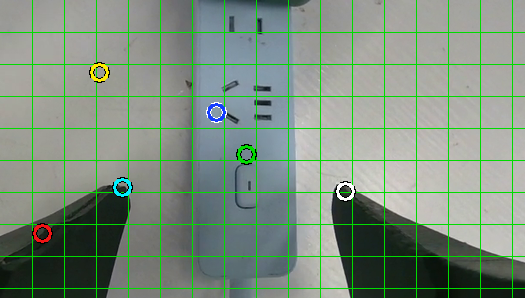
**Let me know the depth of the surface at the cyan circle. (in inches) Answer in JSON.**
{"value_in": 5.7}

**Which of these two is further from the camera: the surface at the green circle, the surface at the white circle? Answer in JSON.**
{"value": "surface at the green circle"}

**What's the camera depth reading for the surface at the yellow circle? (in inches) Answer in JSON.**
{"value_in": 7.1}

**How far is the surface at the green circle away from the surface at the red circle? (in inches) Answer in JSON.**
{"value_in": 3.5}

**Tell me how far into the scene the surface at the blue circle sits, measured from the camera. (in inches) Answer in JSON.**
{"value_in": 6.2}

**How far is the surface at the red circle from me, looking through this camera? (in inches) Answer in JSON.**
{"value_in": 3.6}

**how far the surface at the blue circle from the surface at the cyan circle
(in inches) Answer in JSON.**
{"value_in": 1.9}

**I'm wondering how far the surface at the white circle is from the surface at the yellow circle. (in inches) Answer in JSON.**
{"value_in": 5.0}

